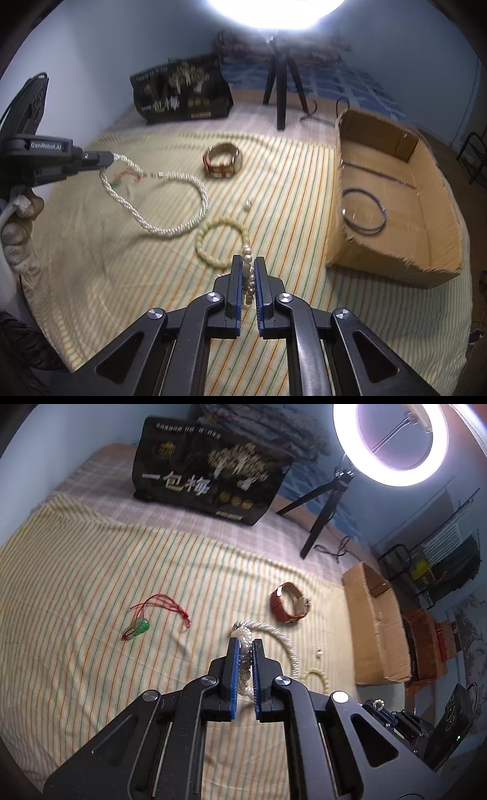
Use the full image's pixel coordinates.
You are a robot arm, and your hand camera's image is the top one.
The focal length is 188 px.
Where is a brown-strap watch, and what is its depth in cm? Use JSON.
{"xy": [223, 164], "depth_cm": 24.9}
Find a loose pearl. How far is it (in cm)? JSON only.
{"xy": [248, 206], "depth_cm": 22.4}
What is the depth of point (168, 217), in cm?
22.8
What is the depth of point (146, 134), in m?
0.370
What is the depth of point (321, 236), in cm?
19.5
